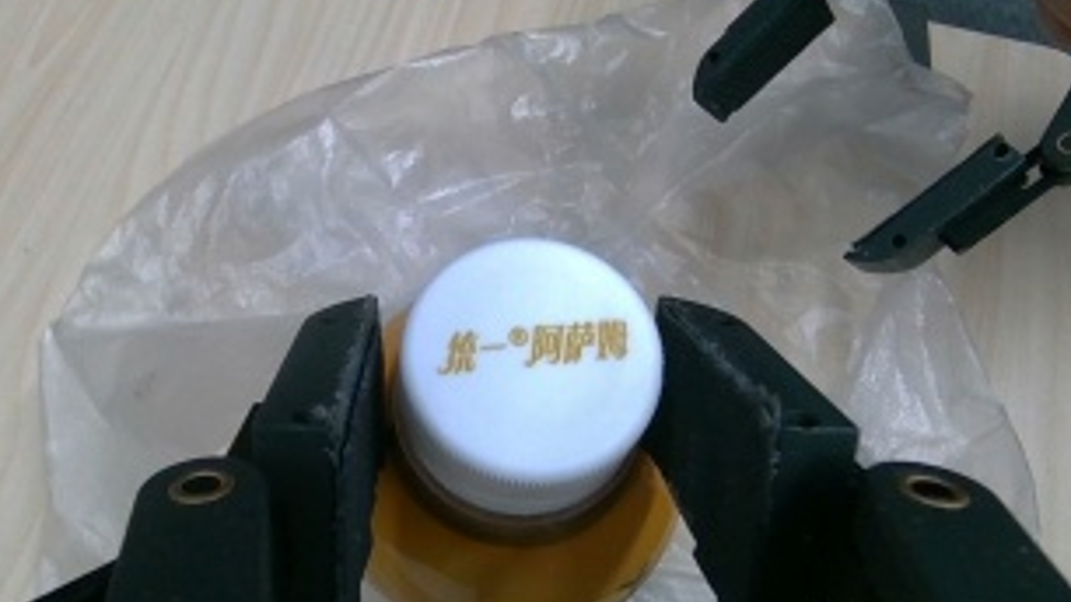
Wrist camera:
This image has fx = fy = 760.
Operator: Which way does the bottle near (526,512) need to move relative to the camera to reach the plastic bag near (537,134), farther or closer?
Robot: farther
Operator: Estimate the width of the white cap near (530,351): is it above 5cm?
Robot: No.
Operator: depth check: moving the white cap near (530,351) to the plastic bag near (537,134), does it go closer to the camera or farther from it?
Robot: farther
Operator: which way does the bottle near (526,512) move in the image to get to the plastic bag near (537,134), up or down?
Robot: up
